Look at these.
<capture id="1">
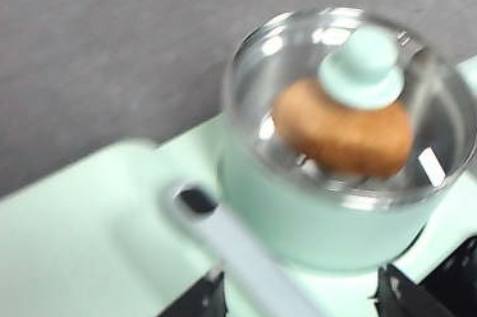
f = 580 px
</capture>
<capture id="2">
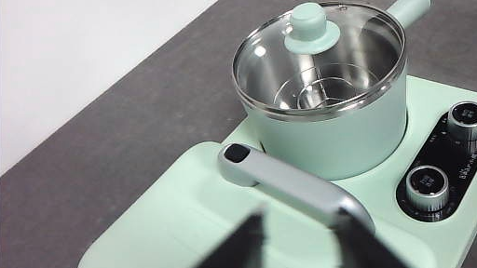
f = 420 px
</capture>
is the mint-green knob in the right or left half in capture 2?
Right
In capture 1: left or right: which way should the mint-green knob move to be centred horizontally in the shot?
Left
